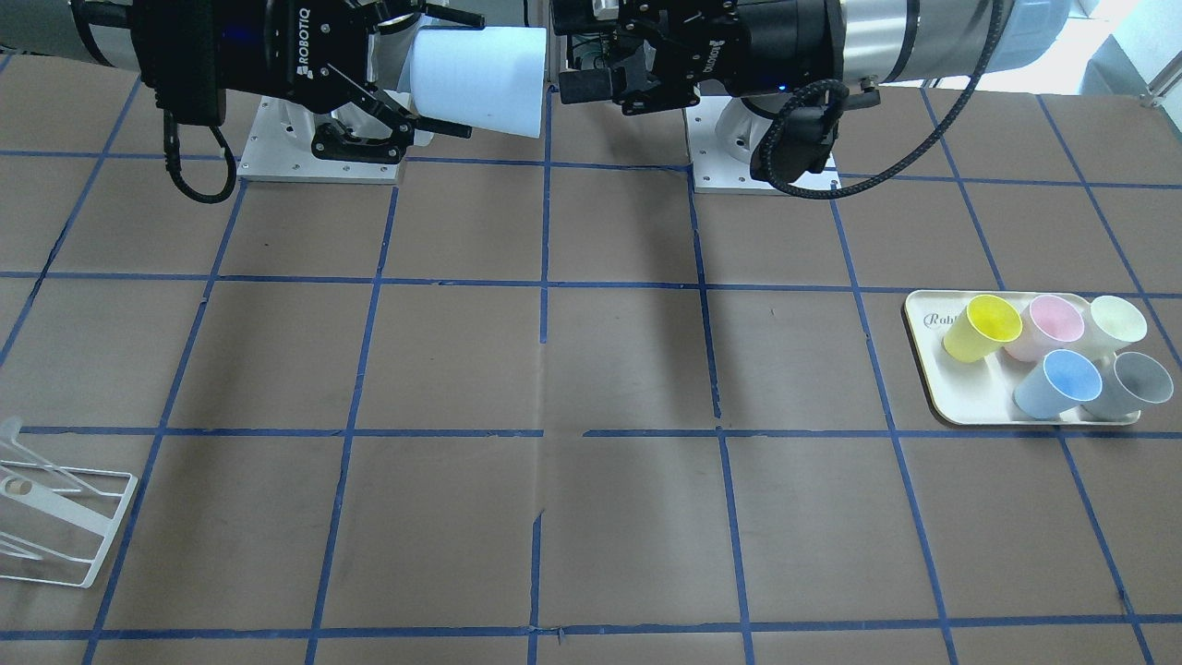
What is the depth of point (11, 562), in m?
0.739
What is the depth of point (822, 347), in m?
0.940
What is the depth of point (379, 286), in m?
0.952
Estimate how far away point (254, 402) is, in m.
0.859
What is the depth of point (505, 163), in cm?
108.5
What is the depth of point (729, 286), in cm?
98.5
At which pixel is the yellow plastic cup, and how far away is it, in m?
(986, 322), 0.920 m
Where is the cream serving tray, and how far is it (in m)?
(982, 392), 0.907 m
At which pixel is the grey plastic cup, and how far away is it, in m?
(1131, 385), 0.866 m
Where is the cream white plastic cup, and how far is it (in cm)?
(1111, 324), 92.0 cm
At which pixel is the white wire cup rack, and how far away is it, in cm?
(56, 525), 76.0 cm
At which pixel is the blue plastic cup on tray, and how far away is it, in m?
(1062, 380), 0.871 m
